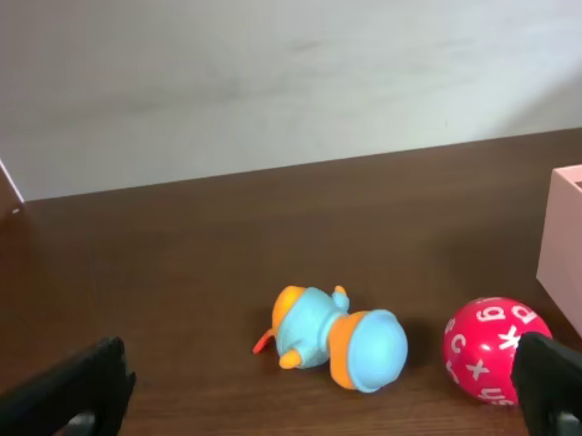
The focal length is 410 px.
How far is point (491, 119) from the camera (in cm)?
58.9
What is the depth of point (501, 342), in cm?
22.9
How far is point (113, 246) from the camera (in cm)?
49.5
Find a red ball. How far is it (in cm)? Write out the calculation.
Pixel: (486, 328)
Edges: (467, 391), (514, 300)
Size in the image = √((514 - 467)² + (391 - 300)²) = 102 px
Real size ≈ 6.2 cm
Depth = focal length × real size / size in the image = 410 × 6.2 / 102 = 24.9 cm
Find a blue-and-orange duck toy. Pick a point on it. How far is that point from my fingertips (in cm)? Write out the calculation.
Where the fingertips would meet: pixel (322, 356), depth ≈ 9.5 cm
Blue-and-orange duck toy: pixel (320, 334), depth ≈ 28.1 cm
Ahead = object depth - fingertip depth = 28.1 - 9.5 = 18.6 cm
Right of the fingertips ≈ -0.4 cm
Down from the fingertips ≈ 5.1 cm
Total distance = √(ahead² + right² + down²) = √(18.6² + (-0.4)² + 5.1²) = 19.3 cm
